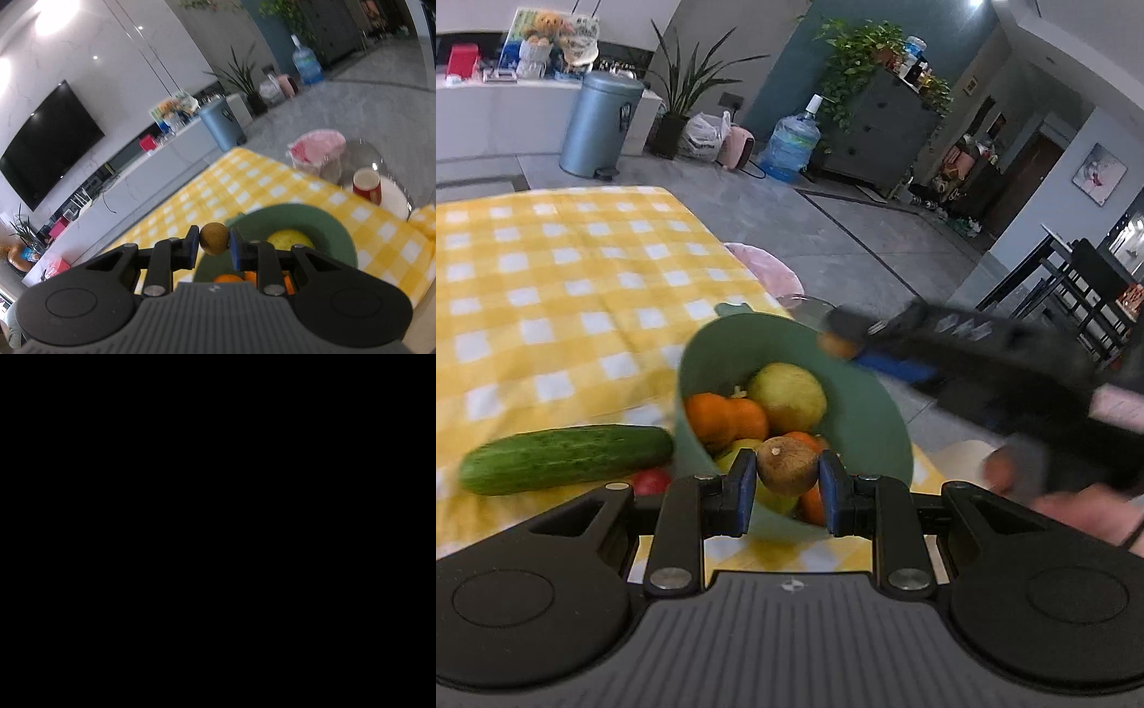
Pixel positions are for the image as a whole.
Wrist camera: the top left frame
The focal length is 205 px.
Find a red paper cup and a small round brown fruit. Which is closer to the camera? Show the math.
Red paper cup: at (367, 186), depth ≈ 42.0 cm
Small round brown fruit: at (213, 238), depth ≈ 13.1 cm
Depths: 13.1 < 42.0
Answer: small round brown fruit
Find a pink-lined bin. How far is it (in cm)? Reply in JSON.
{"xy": [316, 149], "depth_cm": 78.6}
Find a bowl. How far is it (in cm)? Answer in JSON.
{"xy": [338, 237], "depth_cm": 19.8}
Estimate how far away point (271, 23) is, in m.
1.771
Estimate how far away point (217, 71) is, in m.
1.841
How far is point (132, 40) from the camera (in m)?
1.437
